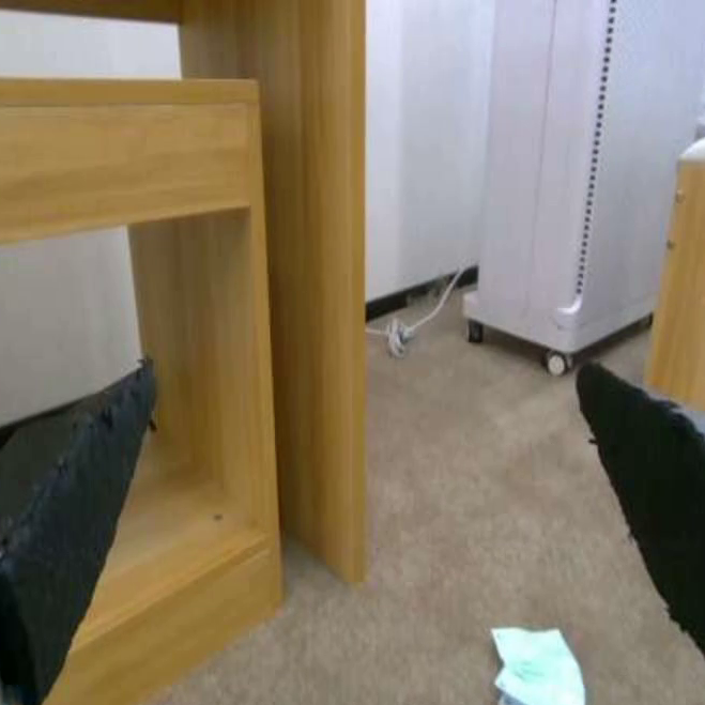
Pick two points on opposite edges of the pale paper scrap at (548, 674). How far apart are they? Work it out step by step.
Actual span: about 10.0 cm
Edge pixels: (497, 676), (581, 674)
Span in the image = sqrt((581 - 497)^2 + (676 - 674)^2) = 84 px
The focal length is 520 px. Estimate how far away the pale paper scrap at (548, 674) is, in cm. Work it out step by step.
Depth = focal length * actual span / span in the image = 520 * 10.0 / 84 = 61.9 cm
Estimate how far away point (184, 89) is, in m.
0.486
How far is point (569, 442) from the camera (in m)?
1.048
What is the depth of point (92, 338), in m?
1.103
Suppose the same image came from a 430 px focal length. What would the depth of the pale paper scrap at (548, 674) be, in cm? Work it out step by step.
Depth = focal length * actual span / span in the image = 430 * 10.0 / 84 = 51.2 cm
